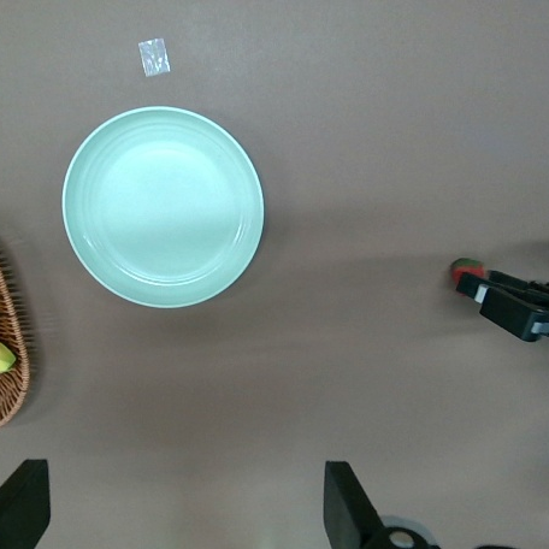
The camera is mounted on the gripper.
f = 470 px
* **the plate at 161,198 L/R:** Left.
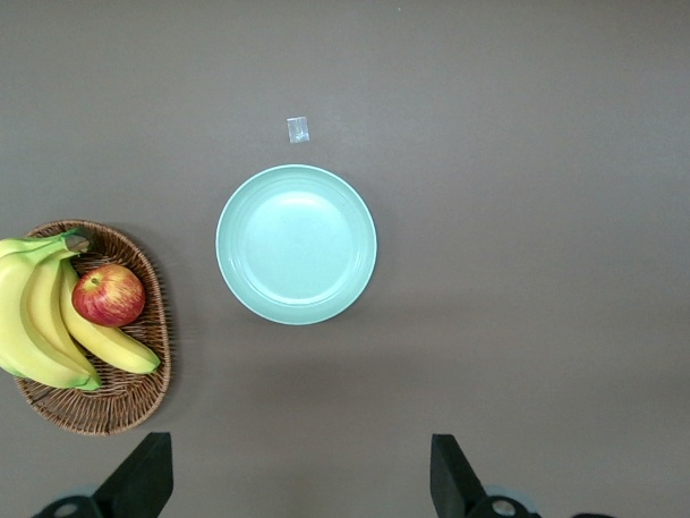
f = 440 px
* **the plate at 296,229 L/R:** Left.
